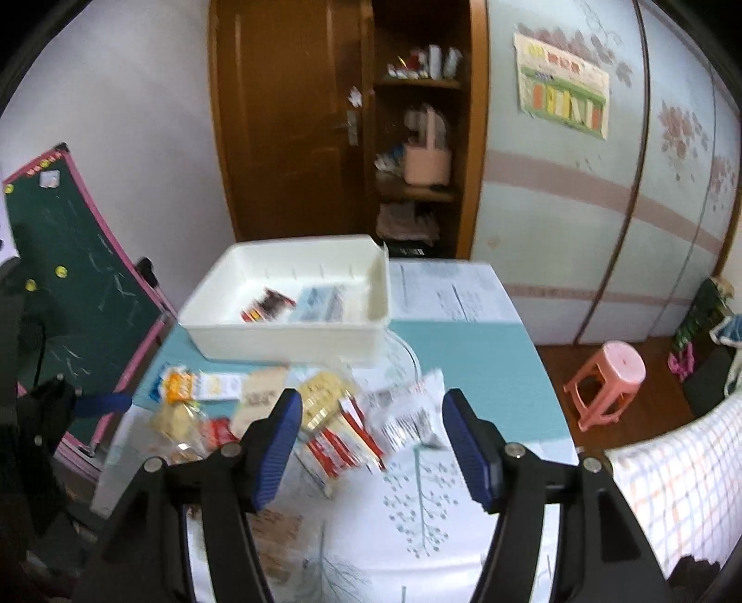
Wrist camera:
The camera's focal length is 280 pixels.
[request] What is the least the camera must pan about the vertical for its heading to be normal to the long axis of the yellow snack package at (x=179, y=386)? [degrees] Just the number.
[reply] 13
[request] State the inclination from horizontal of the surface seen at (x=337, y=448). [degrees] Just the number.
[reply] 18
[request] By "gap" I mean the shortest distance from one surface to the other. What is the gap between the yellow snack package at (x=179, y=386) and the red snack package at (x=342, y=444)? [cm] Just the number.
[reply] 11.5
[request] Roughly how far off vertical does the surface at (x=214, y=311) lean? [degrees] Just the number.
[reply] 4
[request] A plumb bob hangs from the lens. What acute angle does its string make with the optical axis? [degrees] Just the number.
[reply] 53
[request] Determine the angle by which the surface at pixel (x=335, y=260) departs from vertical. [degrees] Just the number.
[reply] 3
